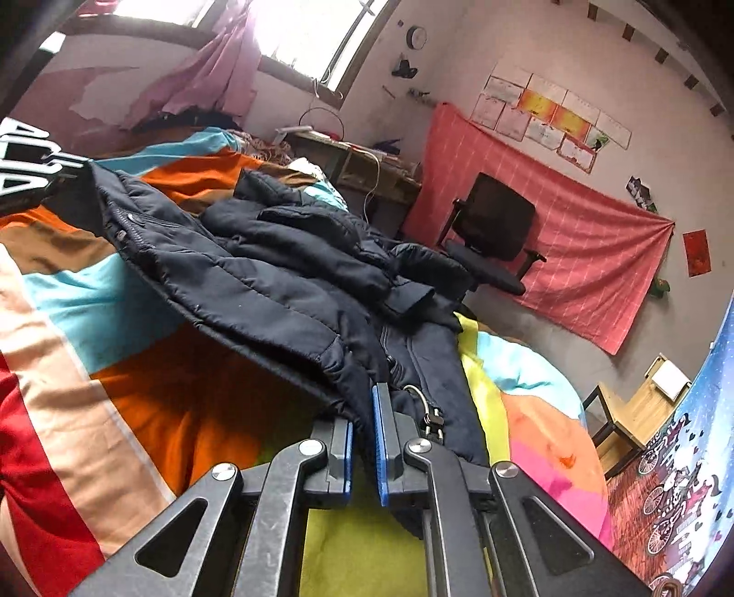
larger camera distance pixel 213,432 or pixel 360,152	pixel 360,152
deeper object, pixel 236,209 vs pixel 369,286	pixel 236,209
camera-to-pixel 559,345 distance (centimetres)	163.2
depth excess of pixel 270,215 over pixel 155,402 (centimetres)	22.7
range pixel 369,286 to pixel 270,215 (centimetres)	20.2
